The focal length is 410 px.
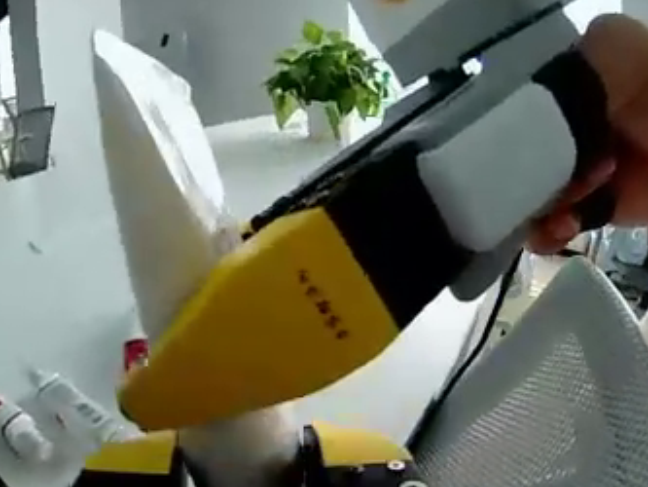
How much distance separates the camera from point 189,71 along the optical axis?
297.9cm

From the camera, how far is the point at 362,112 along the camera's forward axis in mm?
1292

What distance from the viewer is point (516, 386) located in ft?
0.773

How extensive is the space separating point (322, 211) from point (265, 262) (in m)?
0.011

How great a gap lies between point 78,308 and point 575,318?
1.536ft

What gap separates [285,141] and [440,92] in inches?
44.83

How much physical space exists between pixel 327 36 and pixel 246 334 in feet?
4.284

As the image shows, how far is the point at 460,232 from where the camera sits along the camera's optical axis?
6.8cm

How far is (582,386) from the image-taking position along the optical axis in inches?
7.63

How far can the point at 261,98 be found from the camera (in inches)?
111.40

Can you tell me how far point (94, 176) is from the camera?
91.4 cm

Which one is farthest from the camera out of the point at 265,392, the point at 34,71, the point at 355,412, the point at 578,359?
the point at 34,71

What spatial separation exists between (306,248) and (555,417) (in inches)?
8.84

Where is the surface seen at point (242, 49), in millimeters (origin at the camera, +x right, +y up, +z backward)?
(-559, 1437, -2762)

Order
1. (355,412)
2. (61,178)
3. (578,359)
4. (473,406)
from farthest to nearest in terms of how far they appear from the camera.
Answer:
(61,178) > (355,412) > (473,406) > (578,359)

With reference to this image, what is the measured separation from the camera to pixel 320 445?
0.095 meters

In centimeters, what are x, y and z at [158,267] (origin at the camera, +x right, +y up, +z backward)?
(-2.9, -0.4, -6.7)

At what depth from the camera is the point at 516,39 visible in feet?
0.289

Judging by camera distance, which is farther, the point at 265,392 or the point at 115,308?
the point at 115,308

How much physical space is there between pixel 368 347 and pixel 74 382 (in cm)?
34.0

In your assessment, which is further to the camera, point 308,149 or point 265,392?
point 308,149

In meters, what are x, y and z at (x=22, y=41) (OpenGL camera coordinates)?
(-2.136, 1.521, -2.142)
